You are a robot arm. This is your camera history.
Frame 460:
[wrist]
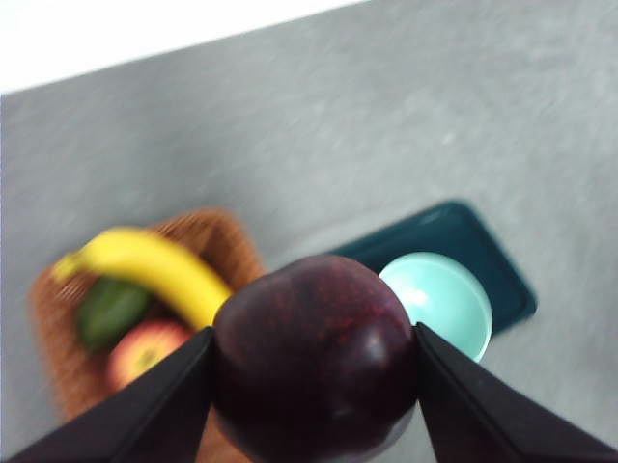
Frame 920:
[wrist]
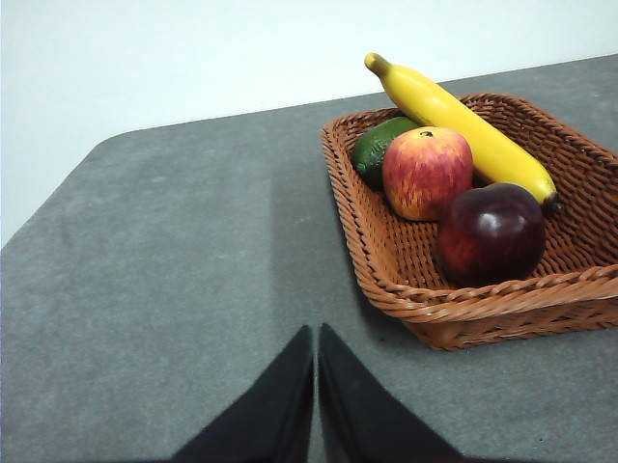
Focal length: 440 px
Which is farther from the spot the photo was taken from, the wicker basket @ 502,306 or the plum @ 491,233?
the plum
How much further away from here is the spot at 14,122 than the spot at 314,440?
approximately 0.450m
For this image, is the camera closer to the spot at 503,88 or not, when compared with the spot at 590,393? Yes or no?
no
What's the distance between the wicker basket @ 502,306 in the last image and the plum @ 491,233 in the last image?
approximately 0.056m
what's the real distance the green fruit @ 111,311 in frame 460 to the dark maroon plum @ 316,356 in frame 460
approximately 0.346m
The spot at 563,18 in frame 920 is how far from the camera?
approximately 0.682m
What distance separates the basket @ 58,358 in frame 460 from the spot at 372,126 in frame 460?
approximately 0.442m
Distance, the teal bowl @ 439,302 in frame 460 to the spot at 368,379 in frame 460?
approximately 0.403m
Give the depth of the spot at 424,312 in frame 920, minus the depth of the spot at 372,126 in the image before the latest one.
-0.381m
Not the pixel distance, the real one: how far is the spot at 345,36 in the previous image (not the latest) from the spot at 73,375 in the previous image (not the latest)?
approximately 0.562m
